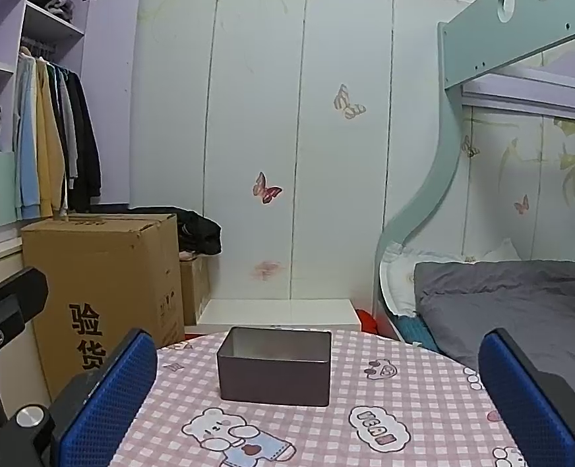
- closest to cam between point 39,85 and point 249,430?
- point 249,430
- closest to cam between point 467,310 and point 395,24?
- point 467,310
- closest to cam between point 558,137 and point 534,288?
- point 534,288
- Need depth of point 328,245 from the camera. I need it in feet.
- approx. 5.8 feet
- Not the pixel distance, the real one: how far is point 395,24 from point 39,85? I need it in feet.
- approx. 4.9 feet
